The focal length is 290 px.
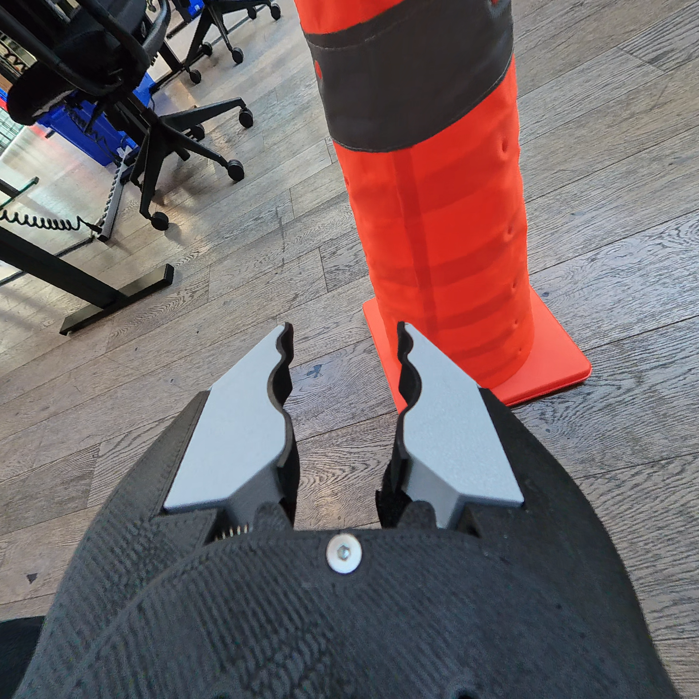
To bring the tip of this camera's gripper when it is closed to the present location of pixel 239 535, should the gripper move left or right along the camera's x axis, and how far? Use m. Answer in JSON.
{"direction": "left", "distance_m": 0.018}

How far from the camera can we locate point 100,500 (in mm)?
738

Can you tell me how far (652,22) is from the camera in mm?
669

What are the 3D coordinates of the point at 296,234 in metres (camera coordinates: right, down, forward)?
(-0.158, -0.342, 0.871)

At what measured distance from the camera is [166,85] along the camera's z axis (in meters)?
2.229

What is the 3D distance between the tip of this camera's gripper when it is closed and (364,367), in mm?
452

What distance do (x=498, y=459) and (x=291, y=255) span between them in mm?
849

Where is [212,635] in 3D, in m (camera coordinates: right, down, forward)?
(-0.019, 0.041, 0.041)

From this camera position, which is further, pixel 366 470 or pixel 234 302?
pixel 234 302

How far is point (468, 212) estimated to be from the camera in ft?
0.717

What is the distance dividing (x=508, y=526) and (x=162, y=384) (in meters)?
0.953

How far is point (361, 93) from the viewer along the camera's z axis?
0.164 meters

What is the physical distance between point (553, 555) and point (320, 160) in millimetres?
1153

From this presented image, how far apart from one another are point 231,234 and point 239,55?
1509 millimetres

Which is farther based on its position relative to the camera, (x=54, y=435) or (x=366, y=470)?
(x=54, y=435)

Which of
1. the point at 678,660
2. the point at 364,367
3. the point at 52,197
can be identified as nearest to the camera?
the point at 678,660

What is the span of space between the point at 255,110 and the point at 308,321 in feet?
4.236

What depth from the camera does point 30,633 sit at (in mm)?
351

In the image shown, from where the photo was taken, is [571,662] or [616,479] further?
[616,479]

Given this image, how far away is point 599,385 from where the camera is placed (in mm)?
436

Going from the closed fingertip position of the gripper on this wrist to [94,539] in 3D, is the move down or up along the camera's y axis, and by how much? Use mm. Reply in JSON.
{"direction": "down", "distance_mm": 49}

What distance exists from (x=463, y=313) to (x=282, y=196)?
0.895 meters

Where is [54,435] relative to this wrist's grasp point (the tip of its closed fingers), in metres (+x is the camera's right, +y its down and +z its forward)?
(-0.938, 0.286, 0.781)

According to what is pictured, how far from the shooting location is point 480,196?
21.2 cm

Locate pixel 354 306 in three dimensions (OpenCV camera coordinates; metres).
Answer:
(0.012, -0.099, 0.675)

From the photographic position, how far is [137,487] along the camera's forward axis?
0.064 meters

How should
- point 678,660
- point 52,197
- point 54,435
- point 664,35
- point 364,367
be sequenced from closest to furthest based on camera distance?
point 678,660
point 364,367
point 664,35
point 54,435
point 52,197
